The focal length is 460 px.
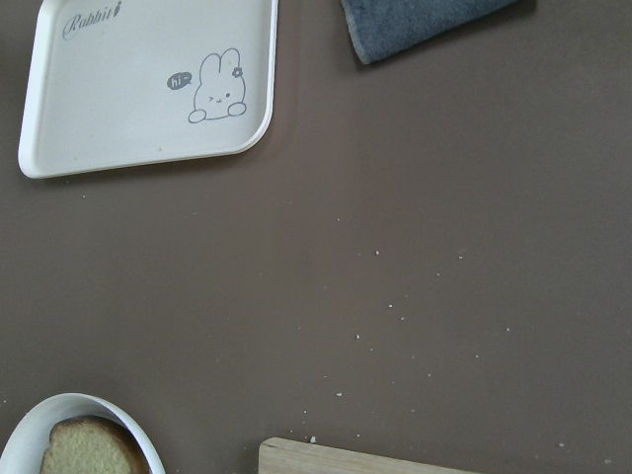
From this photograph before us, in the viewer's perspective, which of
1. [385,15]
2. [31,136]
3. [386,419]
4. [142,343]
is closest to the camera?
[386,419]

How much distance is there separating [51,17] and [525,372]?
58.0 cm

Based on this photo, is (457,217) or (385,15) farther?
(385,15)

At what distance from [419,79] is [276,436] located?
0.27m

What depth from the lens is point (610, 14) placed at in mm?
272

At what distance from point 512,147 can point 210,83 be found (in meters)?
0.25

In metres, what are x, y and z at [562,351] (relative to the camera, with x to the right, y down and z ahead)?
(0.138, 0.065, 0.256)

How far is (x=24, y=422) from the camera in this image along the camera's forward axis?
0.39m

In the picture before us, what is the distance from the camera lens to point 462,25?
1.016ft

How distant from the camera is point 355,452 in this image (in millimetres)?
288

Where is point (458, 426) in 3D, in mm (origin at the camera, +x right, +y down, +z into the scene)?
(85, 114, 273)

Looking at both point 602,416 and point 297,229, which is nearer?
point 602,416

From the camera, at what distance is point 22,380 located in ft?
1.45

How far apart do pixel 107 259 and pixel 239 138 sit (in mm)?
171

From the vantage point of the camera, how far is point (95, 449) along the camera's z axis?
0.36m

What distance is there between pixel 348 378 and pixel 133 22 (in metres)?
0.40

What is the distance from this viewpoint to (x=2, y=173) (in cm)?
51.0

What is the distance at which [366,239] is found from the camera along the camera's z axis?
316mm

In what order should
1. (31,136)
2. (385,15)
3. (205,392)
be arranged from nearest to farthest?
1. (385,15)
2. (205,392)
3. (31,136)

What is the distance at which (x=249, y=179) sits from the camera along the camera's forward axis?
365 millimetres

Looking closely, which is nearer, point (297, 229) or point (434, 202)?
point (434, 202)

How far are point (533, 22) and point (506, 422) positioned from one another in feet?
0.81

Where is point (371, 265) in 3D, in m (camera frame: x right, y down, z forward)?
(0.037, 0.020, 0.311)
